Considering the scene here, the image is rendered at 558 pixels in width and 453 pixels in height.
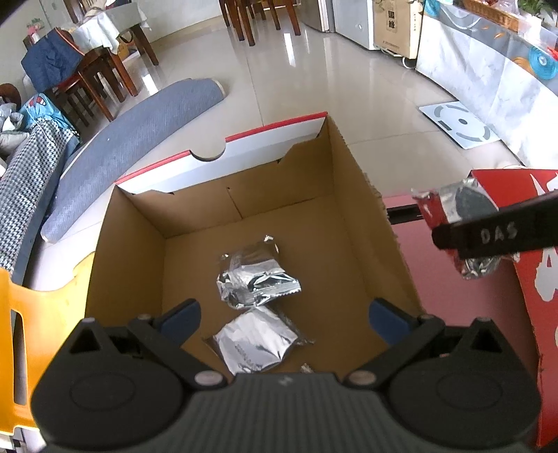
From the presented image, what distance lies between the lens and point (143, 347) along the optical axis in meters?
0.072

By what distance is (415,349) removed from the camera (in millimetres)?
69

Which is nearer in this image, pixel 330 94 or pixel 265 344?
pixel 265 344

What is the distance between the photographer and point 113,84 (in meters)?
1.315

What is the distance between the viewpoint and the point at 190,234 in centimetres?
32.0

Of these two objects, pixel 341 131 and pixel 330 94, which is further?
pixel 330 94

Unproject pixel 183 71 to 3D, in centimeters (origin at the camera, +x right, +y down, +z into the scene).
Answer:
(-71.9, -119.5, 144.6)

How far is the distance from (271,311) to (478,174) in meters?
0.284

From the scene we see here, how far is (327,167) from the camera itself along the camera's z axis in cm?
27.1

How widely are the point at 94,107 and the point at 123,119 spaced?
1.197 metres

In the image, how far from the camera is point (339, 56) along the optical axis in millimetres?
1146

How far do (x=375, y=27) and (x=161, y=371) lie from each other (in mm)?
1567

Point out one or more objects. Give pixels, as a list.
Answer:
- small foil scrap (307, 368)
- open cardboard shoebox (352, 223)

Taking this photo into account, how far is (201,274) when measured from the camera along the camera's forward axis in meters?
0.289

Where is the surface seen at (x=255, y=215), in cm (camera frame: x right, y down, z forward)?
(-3.7, -3.1, 31.5)

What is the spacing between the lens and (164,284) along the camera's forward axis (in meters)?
0.291

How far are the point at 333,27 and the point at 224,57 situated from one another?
0.826 metres

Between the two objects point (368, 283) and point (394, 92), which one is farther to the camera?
point (394, 92)
